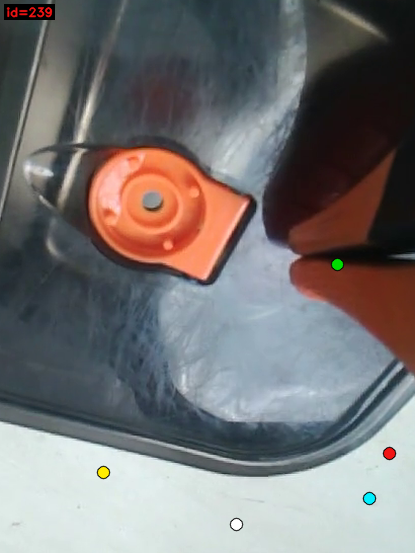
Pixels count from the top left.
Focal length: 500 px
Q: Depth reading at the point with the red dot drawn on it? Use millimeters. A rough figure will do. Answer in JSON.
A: {"result_mm": 230}
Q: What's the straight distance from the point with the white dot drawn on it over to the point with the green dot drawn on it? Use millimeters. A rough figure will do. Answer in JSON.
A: {"result_mm": 190}
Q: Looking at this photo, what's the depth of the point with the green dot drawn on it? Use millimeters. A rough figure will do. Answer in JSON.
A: {"result_mm": 93}
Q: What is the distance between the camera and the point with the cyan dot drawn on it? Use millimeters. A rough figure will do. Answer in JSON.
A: {"result_mm": 244}
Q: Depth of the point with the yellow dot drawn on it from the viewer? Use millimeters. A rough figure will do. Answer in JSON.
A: {"result_mm": 214}
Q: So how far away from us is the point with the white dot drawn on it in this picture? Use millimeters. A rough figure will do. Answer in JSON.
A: {"result_mm": 241}
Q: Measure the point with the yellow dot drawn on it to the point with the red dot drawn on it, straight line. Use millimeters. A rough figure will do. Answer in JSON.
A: {"result_mm": 127}
